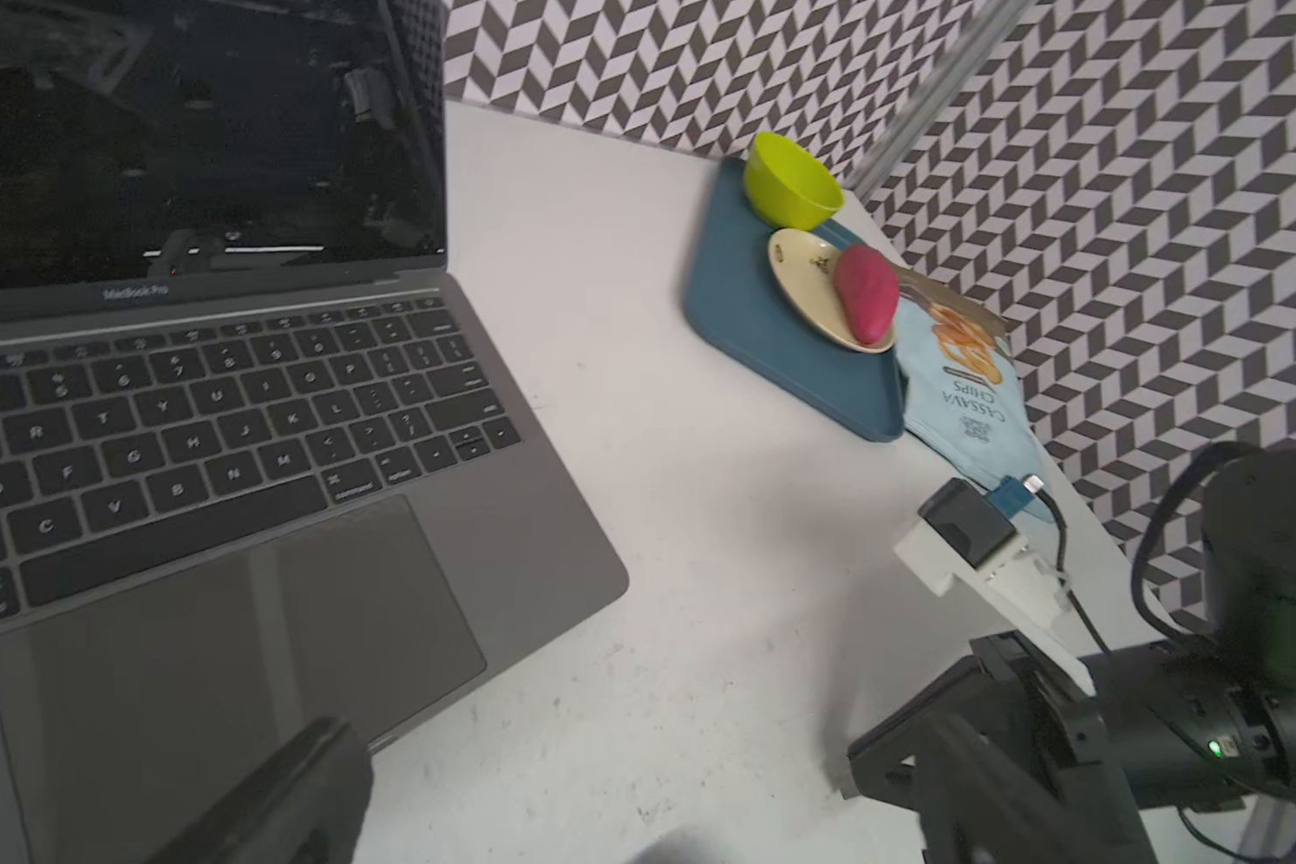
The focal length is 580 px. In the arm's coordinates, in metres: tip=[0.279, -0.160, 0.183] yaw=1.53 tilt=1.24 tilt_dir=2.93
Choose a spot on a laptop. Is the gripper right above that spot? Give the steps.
Laptop: at (149, 491)
Where the gripper would land: (380, 834)
Error right in the image ≈ -0.116 m
Error up in the image ≈ 0.099 m
Image right, in the arm's axes = (cos(yaw), sin(yaw)) = (cos(1.53), sin(1.53)) = (0.041, 0.999)
Image up, in the arm's axes = (-sin(yaw), cos(yaw)) = (-0.999, 0.041)
Move = error right · image right + error up · image up = -0.116 · (0.041, 0.999) + 0.099 · (-0.999, 0.041) = (-0.104, -0.112) m
Target = tip + move = (0.279, -0.160) + (-0.104, -0.112) = (0.175, -0.272) m
Distance to move = √((-0.104)² + (-0.112)²) = 0.153 m
Lined up (within 0.02 m)? 0.153 ≥ 0.02, so no
